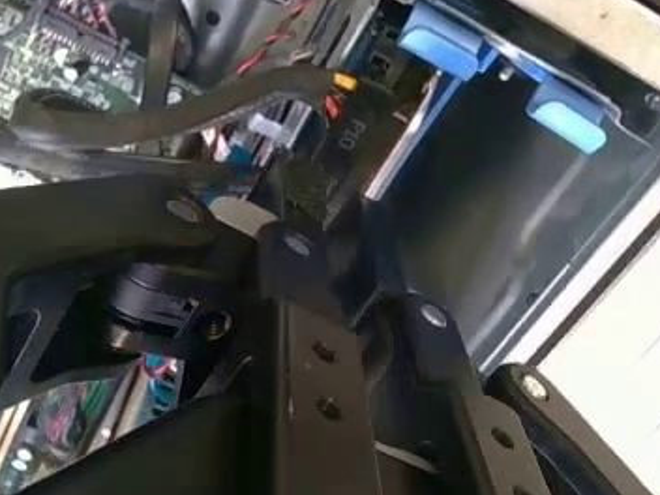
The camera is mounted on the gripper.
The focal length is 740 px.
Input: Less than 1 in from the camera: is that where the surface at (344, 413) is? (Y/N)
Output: N
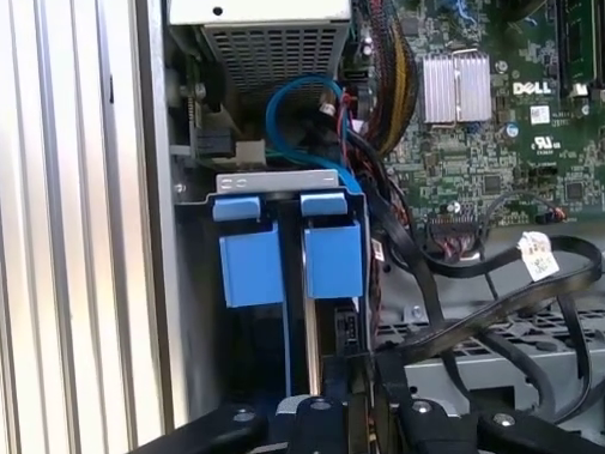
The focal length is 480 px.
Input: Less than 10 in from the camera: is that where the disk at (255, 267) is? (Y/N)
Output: Y
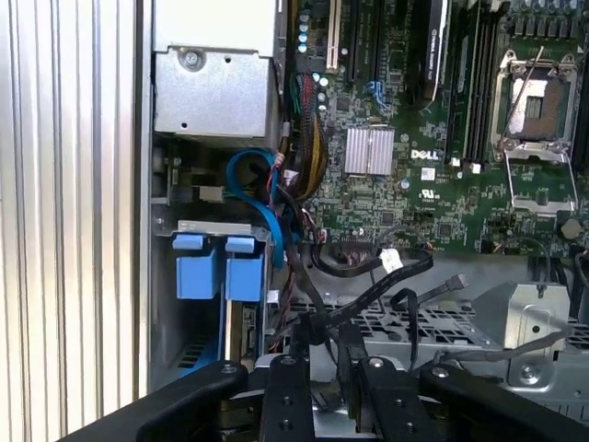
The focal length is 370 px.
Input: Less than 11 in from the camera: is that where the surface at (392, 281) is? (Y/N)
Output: Y
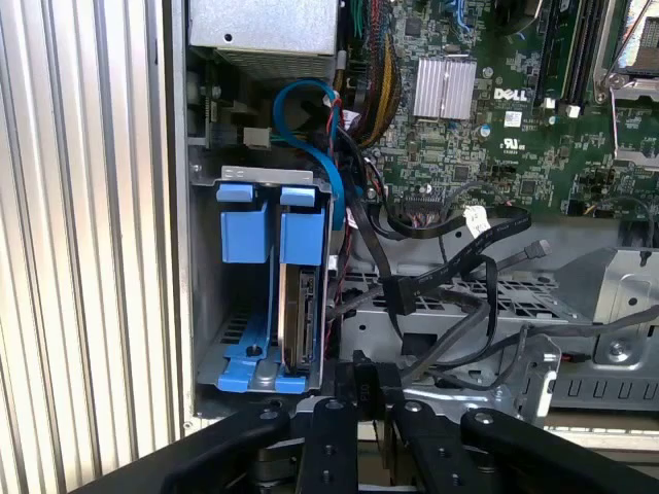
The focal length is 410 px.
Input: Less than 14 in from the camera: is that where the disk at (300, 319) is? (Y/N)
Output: Y
